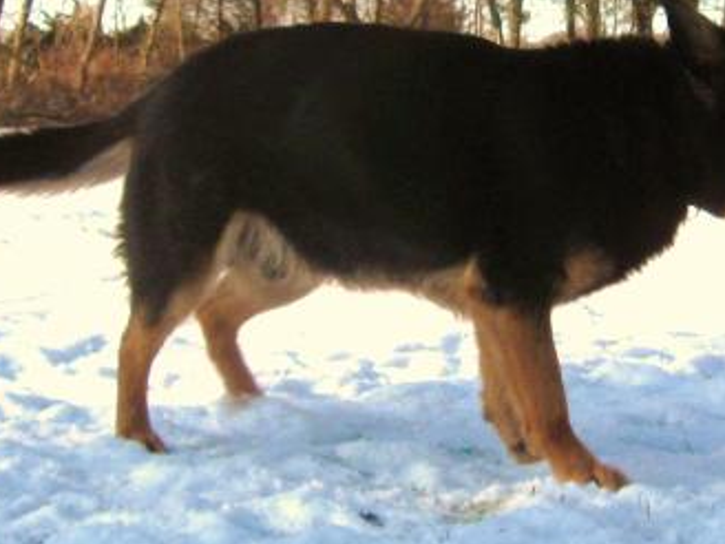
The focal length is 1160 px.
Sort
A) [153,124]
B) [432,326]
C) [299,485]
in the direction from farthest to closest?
1. [432,326]
2. [153,124]
3. [299,485]

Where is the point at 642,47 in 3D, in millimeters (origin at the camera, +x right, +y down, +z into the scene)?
(996, -798, 4078)

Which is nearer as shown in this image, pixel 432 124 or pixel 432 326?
pixel 432 124

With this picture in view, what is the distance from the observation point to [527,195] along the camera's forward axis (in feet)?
12.4

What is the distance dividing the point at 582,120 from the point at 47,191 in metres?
2.14

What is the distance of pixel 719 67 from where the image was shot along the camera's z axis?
3.92 metres

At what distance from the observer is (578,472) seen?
3.68 m

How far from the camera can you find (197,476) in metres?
3.63

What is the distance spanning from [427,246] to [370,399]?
1.18 meters

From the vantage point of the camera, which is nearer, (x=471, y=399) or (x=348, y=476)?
(x=348, y=476)

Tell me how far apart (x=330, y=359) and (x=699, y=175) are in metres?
2.22

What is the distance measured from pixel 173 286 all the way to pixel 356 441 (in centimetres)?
85

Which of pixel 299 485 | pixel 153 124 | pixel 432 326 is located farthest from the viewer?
pixel 432 326

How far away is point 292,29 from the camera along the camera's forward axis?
429cm

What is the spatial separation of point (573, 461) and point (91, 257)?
5778 mm

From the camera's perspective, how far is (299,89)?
406 cm

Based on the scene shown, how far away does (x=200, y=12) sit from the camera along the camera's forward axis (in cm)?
4907

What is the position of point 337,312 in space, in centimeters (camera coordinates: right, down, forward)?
(-15, 24, 682)

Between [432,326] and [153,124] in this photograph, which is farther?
[432,326]

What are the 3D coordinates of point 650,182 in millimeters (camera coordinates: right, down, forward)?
(982, -304, 3916)

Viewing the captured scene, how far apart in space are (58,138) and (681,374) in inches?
114

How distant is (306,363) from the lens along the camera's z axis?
5.54 meters

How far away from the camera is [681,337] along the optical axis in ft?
19.8
